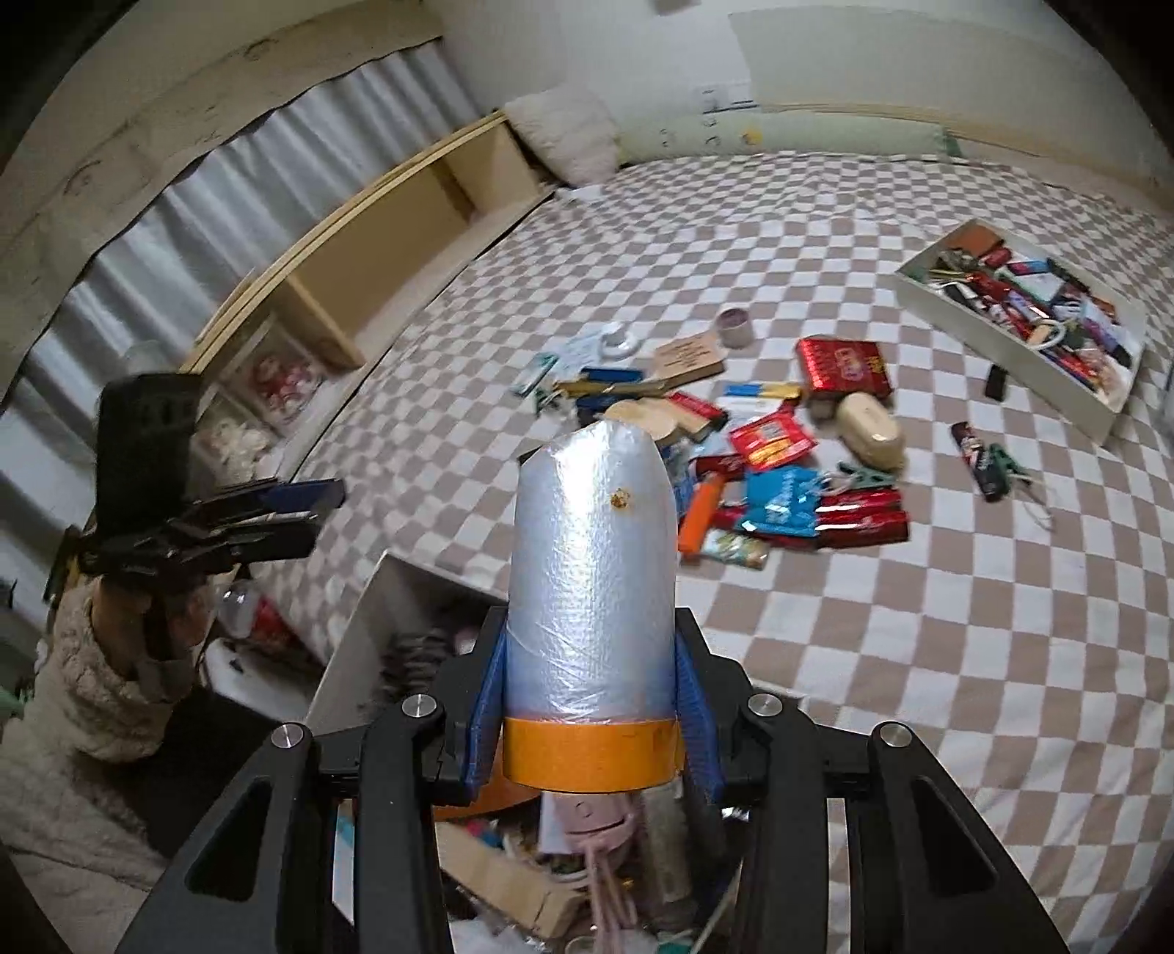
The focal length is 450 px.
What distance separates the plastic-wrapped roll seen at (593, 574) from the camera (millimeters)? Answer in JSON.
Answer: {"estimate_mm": 96}
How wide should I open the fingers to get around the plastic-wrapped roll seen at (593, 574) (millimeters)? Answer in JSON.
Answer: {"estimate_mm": 38}
